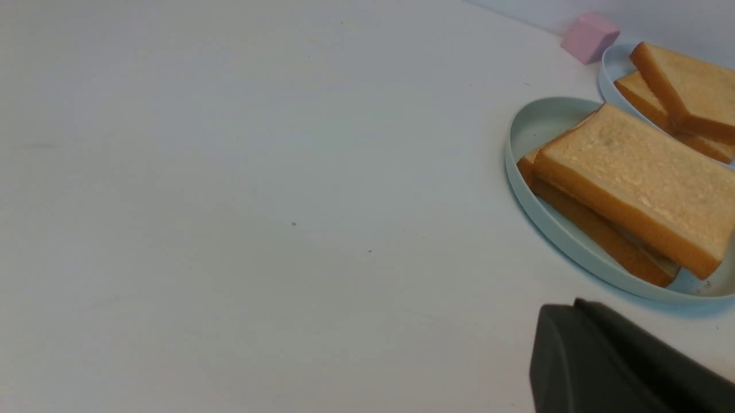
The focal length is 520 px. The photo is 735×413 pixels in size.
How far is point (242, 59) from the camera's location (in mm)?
347

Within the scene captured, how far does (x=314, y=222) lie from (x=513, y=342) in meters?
0.116

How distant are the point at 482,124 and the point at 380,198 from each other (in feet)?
0.418

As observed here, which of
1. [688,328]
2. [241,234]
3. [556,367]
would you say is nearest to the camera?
[556,367]

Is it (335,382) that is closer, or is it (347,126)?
(335,382)

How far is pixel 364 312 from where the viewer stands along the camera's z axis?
23.9 centimetres

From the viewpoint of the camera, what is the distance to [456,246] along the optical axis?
11.36 inches

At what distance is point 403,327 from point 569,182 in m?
0.142

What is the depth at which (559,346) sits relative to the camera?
0.099 meters

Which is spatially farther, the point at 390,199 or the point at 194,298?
the point at 390,199

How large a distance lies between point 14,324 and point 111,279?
0.036 metres

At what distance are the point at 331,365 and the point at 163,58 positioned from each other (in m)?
0.221

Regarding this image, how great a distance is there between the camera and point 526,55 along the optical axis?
0.485m

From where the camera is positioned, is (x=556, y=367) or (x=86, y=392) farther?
(x=86, y=392)

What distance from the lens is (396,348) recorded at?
0.761 ft

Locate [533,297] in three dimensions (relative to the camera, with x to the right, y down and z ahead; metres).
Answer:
(0.088, 0.046, 0.280)

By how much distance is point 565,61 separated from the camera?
50.2cm

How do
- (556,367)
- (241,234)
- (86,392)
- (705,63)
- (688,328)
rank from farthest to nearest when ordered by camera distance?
(705,63)
(688,328)
(241,234)
(86,392)
(556,367)

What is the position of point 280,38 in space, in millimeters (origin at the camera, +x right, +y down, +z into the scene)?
(-66, -128, 379)

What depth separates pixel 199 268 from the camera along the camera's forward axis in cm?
22.8

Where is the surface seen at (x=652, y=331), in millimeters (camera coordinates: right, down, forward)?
(156, 66, 290)

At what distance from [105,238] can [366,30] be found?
0.923 ft

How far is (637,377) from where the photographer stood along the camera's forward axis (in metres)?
0.089
